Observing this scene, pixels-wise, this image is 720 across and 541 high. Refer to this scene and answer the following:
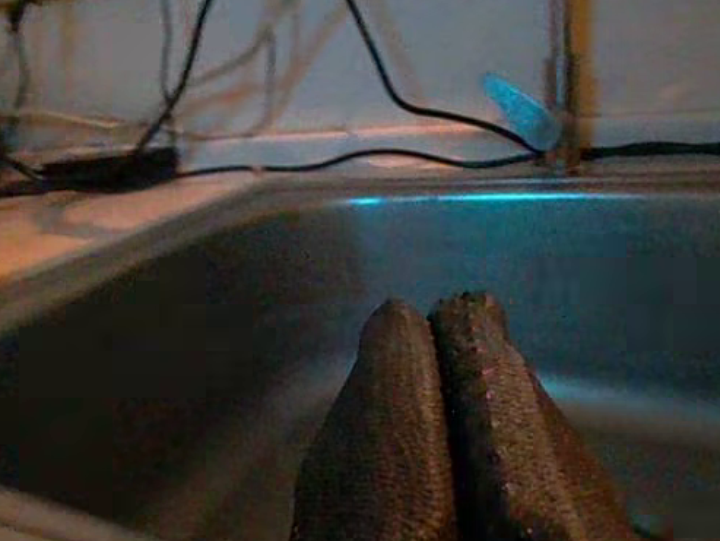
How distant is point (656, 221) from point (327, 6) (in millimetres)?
343

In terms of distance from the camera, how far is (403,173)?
515 mm

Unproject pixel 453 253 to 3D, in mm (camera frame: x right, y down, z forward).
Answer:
(74, -14, 461)

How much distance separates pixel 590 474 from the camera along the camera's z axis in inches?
2.49

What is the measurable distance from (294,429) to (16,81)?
1.830ft

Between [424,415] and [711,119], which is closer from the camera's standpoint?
[424,415]

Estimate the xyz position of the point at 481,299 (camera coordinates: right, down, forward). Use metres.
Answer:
(0.019, 0.004, 0.091)

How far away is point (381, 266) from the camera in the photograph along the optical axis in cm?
48.6

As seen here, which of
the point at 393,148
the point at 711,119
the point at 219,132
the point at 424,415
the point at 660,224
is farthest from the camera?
the point at 219,132

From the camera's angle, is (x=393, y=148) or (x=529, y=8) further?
(x=393, y=148)

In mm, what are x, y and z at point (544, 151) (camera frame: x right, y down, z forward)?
(150, -97, 468)

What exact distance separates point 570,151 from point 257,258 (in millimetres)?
256

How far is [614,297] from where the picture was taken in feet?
1.363

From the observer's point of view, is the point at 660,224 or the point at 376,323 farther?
the point at 660,224

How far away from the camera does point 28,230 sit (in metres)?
0.494

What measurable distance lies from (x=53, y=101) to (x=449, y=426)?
0.767m

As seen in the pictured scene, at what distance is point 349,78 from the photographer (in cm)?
55.5

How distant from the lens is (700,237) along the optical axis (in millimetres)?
380

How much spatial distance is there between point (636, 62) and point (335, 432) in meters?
0.486

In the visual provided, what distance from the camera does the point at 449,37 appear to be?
50.4 cm

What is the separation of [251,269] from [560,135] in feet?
0.831

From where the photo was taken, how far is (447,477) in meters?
0.062

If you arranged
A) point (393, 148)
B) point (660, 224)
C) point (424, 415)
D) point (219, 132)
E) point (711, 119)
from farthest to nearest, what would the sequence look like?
1. point (219, 132)
2. point (393, 148)
3. point (711, 119)
4. point (660, 224)
5. point (424, 415)
